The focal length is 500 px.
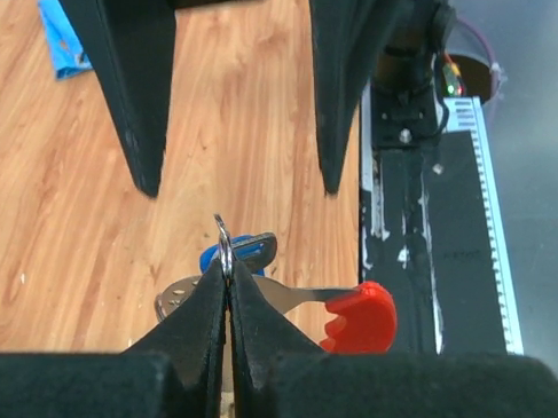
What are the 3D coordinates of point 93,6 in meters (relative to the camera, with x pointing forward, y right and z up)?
(0.133, -0.052, 0.057)

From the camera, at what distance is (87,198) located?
558 mm

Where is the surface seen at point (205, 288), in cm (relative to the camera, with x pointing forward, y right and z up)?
(11.3, -1.7, -1.8)

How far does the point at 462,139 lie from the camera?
547 millimetres

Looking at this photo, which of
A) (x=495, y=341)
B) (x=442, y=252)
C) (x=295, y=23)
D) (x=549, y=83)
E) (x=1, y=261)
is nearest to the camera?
(x=495, y=341)

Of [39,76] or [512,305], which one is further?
[39,76]

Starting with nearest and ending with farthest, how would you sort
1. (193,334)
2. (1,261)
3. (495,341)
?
(193,334) → (495,341) → (1,261)

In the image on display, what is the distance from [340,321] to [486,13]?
1.979 ft

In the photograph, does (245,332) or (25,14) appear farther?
(25,14)

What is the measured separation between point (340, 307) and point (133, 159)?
0.087 metres

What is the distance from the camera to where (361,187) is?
0.534 m

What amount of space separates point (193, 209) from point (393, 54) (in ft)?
0.883

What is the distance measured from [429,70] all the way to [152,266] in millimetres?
369

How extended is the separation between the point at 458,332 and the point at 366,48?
0.347 meters

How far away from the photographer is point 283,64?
64.1cm

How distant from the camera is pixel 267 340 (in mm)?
85

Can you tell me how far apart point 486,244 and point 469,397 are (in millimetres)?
482

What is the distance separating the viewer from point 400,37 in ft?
1.630

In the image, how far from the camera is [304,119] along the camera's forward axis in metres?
0.587

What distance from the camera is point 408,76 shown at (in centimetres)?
55.4

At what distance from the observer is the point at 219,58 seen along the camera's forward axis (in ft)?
2.172

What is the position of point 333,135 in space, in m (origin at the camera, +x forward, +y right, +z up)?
(0.137, 0.015, 0.020)

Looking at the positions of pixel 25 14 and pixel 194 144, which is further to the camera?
pixel 25 14
